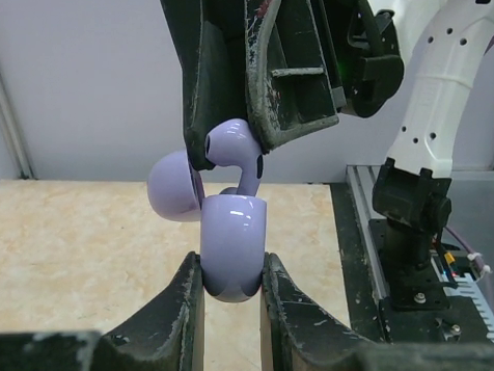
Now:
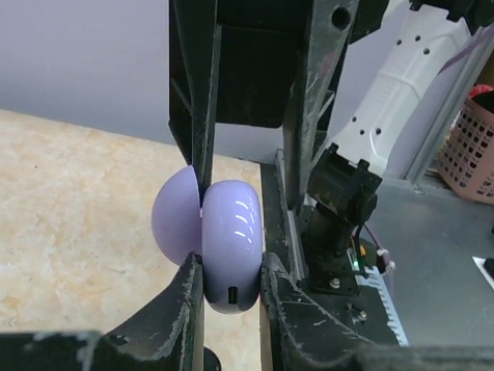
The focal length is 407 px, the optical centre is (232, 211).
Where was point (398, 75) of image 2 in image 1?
[438, 74]
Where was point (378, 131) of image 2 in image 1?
[432, 135]
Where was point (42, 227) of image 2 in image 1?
[131, 282]
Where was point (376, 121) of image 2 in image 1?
[427, 125]
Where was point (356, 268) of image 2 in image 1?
[444, 279]
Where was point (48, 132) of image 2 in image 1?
[130, 193]
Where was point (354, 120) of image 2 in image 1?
[404, 129]
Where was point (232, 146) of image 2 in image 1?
[301, 171]
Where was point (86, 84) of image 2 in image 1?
[157, 143]
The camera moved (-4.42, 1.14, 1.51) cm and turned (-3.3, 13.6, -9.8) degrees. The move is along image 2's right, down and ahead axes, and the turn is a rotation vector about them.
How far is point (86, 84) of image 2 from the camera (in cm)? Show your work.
Match in image 1: (157, 143)
Lens distortion: small
Corrected for the turn = (157, 143) rotated by (3.3, -13.6, 9.8) degrees = (66, 91)
Shift in x = 66 - 86 = -20 px
Pixels from centre = 66 - 232 = -166 px
Depth = (focal length * move right - pixels from centre * move ahead) / shift = (407 * (-4.42) - (-166) * 1.51) / (-20) = (-1798.94 - (-250.66)) / (-20) = -1548.28 / (-20) = 77.4 cm
